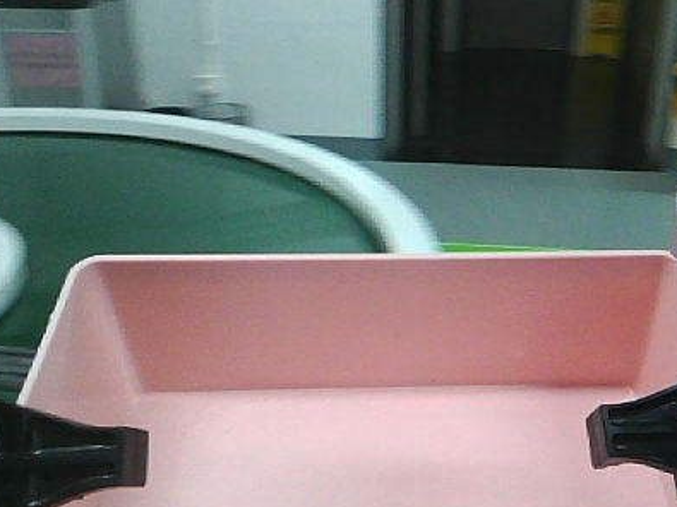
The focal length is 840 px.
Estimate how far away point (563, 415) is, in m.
0.494
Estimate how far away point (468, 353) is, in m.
0.493
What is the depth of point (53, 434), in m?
0.294
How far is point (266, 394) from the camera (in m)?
0.499
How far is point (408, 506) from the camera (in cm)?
44.6
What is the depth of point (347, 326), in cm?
47.4
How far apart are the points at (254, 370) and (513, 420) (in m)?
0.153
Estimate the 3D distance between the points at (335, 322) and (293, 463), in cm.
8.0
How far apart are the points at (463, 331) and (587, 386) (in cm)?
8.7
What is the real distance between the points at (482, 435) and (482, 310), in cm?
7.3
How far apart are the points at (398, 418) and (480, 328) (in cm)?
7.2
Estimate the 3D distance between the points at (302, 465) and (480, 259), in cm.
14.9
